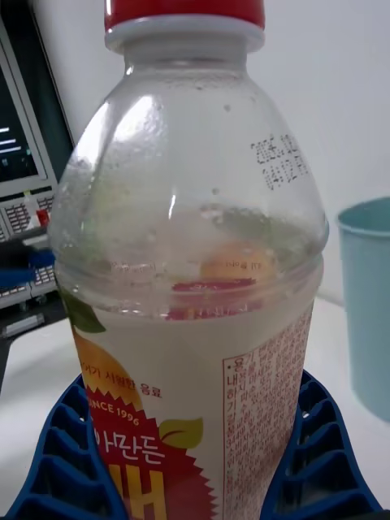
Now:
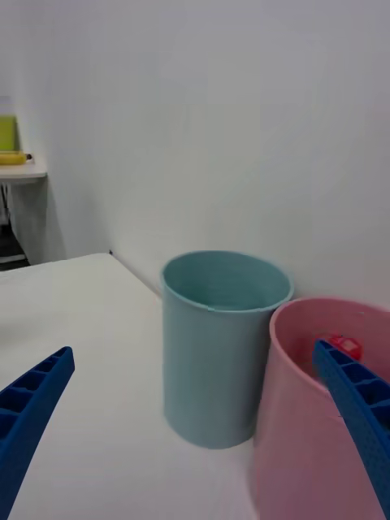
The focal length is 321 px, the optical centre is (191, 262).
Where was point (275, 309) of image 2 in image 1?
out of view
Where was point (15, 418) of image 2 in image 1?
on the gripper
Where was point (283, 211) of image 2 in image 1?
out of view
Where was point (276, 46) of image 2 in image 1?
out of view
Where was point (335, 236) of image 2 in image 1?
out of view
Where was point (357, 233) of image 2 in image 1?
out of view
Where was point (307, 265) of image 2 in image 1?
out of view
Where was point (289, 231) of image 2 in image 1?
out of view
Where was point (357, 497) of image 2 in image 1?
out of view
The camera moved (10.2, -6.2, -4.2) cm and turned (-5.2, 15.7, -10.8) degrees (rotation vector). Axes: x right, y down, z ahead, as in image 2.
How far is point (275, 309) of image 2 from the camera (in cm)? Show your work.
Same point in image 1: out of view, so can't triangulate
Estimated depth ≈ 34.1 cm
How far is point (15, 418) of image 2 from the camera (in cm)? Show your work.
Same point in image 1: it moves with the camera, so can't triangulate
Estimated depth ≈ 9.4 cm
